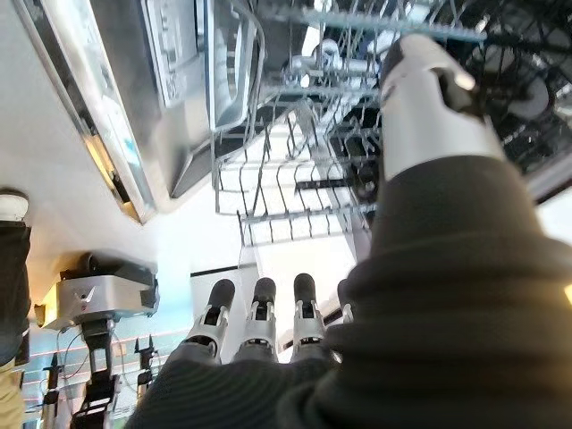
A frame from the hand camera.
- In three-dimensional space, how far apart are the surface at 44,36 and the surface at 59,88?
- Approx. 0.055 m.
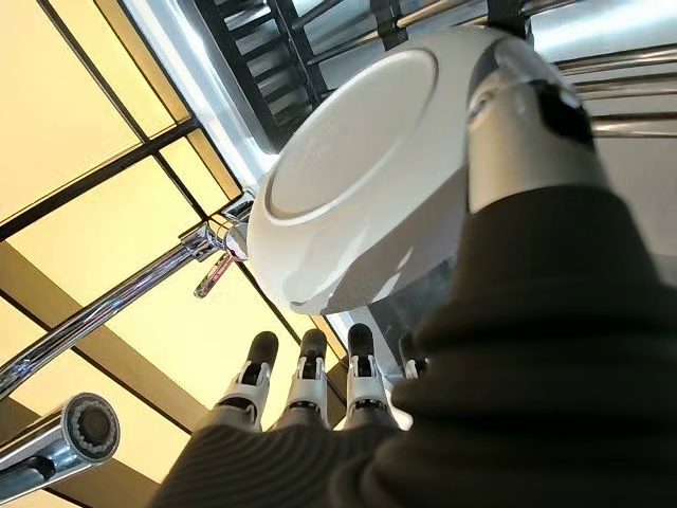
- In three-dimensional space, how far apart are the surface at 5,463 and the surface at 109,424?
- Approx. 0.051 m.
